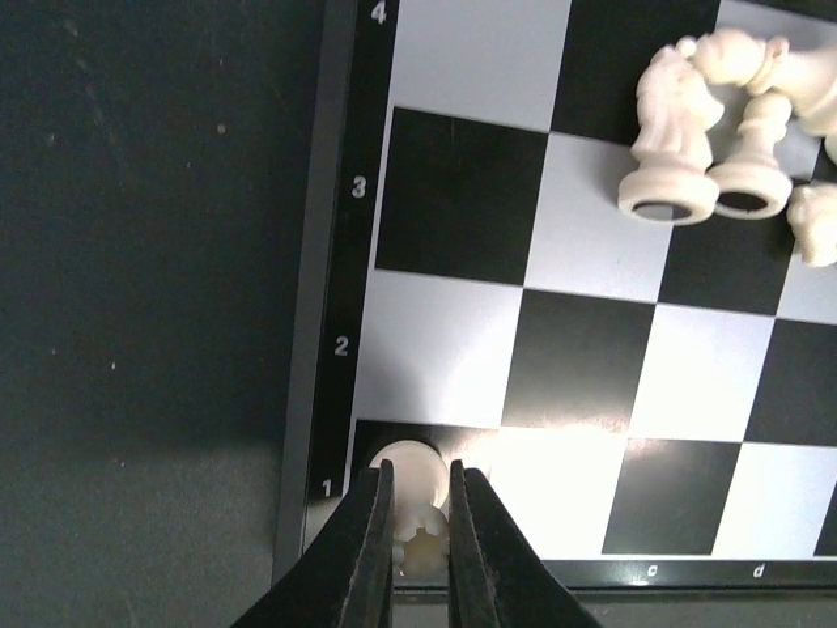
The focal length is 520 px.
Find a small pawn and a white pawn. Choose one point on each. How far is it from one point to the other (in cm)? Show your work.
Small pawn: pixel (812, 212), depth: about 10.8 cm
White pawn: pixel (751, 179), depth: about 9.7 cm
Gap in the image plane: about 2.1 cm
Depth gap = 10.8 - 9.7 = 1.1 cm
Distance = sqrt(gap in the image plane^2 + depth gap^2) = sqrt(2.1^2 + 1.1^2) = 2.4 cm
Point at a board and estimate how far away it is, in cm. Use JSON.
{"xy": [632, 372], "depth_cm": 11.6}
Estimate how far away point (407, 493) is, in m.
0.099
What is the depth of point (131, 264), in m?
0.109
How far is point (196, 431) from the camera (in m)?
0.119
